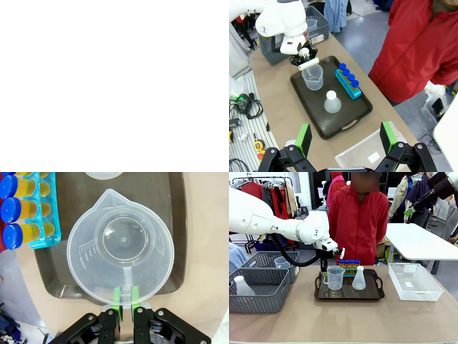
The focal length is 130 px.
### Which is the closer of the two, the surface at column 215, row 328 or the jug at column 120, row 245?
jug at column 120, row 245

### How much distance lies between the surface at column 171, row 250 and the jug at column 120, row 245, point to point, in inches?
4.6

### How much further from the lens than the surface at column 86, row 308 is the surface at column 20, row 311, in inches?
52.8

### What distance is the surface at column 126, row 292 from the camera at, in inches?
5.0

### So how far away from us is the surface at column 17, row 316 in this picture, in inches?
67.2

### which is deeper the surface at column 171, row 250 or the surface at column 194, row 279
surface at column 194, row 279

